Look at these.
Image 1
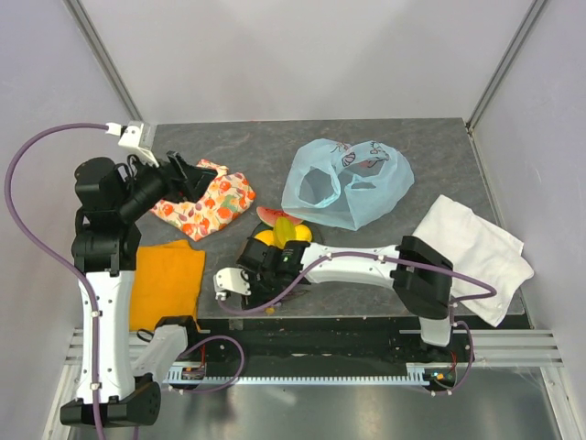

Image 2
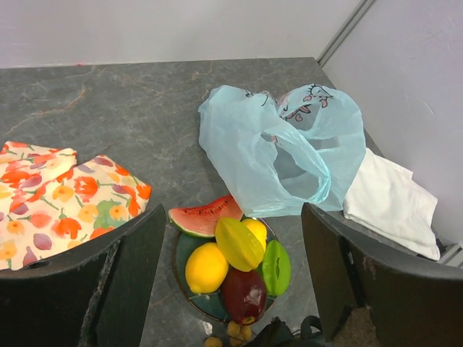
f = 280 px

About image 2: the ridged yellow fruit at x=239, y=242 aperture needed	5.8 cm.
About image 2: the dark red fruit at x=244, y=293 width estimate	7.3 cm.
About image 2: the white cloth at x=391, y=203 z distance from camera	74.7 cm.
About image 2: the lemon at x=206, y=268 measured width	6.9 cm.
